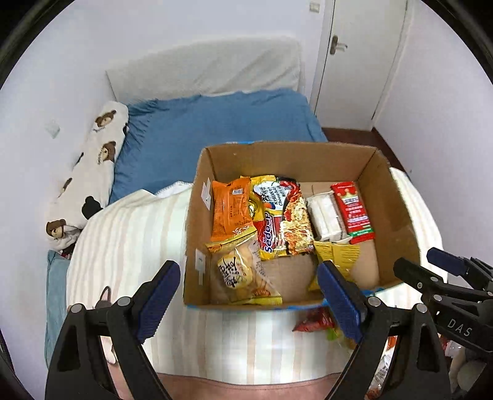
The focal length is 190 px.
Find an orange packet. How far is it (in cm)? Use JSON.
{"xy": [231, 213], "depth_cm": 32.4}
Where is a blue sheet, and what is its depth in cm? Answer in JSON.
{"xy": [165, 141], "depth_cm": 100.4}
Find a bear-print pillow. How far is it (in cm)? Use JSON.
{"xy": [98, 182], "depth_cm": 76.7}
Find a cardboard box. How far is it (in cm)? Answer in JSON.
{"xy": [317, 166], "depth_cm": 34.3}
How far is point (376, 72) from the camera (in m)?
1.15
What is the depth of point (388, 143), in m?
1.62
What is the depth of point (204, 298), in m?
0.26
